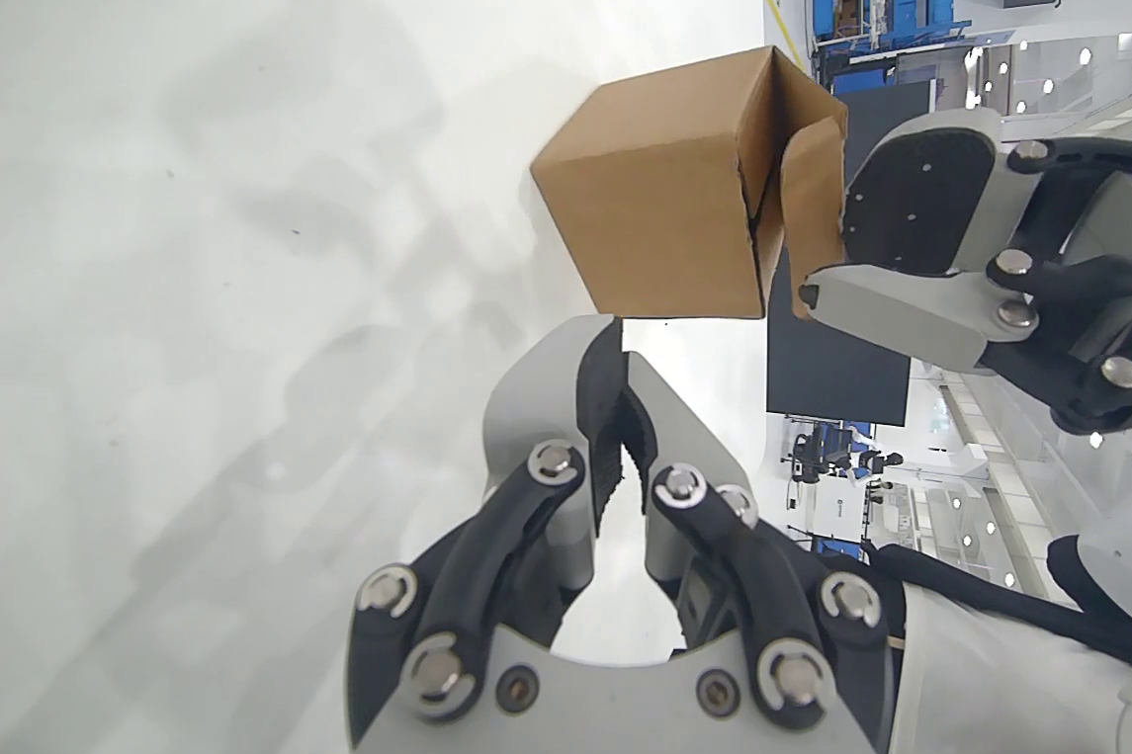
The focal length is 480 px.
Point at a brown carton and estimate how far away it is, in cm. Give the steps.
Position in the image: (660, 190)
Endpoints: (558, 228), (842, 164)
Apparent size = sqrt((842 - 558)^2 + (228 - 164)^2) = 291 px
Actual size: about 11.3 cm
Depth = focal length * actual size / apparent size = 480 * 11.3 / 291 = 18.6 cm
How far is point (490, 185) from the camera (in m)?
0.171
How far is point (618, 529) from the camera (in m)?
0.269
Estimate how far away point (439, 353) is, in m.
0.154
